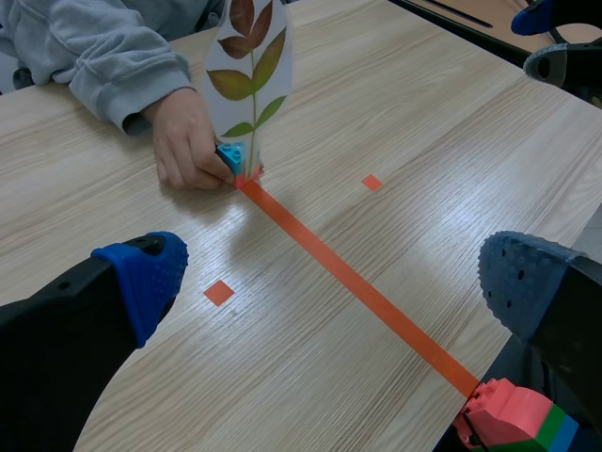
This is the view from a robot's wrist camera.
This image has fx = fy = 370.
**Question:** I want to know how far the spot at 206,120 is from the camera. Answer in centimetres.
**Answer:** About 38.5 centimetres.

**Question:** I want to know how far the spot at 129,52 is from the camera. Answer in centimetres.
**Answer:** About 41.1 centimetres.

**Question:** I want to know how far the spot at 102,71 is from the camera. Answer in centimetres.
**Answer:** About 40.1 centimetres.

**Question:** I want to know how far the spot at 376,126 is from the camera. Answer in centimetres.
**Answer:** About 49.9 centimetres.

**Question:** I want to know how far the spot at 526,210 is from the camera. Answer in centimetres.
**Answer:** About 43.5 centimetres.

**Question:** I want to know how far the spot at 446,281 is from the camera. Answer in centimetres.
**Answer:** About 36.6 centimetres.

